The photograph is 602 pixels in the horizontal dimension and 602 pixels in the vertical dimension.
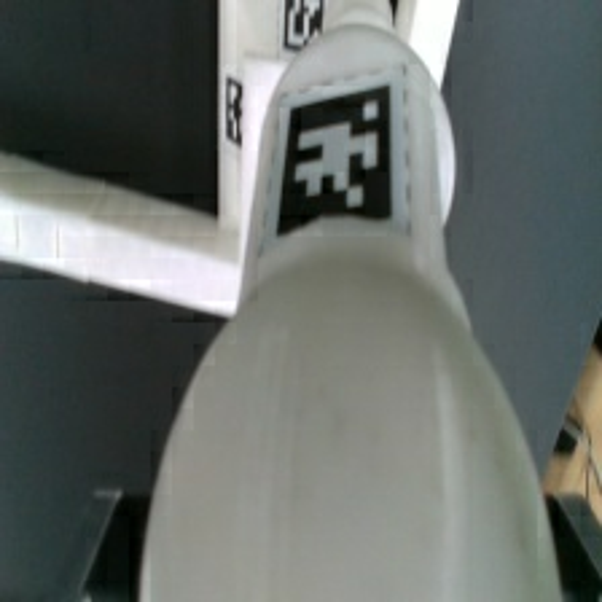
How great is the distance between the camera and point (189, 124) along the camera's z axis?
24.0 centimetres

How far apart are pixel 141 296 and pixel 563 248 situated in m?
0.276

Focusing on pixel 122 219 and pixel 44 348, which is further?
pixel 44 348

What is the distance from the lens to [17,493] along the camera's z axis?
1.018 feet

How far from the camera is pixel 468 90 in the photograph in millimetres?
246

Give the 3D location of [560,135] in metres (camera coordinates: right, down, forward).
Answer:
(0.155, -0.055, 0.259)

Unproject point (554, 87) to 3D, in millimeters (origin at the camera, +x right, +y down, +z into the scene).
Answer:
(146, -69, 250)

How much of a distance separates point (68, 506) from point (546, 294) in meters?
0.354

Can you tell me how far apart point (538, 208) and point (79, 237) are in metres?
0.271

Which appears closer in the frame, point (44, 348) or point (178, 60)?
point (178, 60)

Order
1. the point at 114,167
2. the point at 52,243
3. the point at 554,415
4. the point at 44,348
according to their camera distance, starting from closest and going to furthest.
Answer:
the point at 52,243
the point at 114,167
the point at 44,348
the point at 554,415

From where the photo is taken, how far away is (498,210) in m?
0.270

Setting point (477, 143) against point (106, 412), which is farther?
point (106, 412)

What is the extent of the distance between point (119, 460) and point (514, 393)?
0.291m

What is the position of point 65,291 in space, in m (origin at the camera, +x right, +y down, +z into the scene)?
(-0.148, -0.002, 0.264)

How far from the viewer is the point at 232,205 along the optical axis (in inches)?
9.43

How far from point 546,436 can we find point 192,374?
0.271 m

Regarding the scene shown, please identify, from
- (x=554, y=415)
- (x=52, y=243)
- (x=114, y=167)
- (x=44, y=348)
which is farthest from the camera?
(x=554, y=415)

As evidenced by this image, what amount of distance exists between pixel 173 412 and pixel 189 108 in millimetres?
124

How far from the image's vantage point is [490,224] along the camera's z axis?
0.895ft

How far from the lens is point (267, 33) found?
0.211m

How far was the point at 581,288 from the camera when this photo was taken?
11.57 inches

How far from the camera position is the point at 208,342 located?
283 millimetres
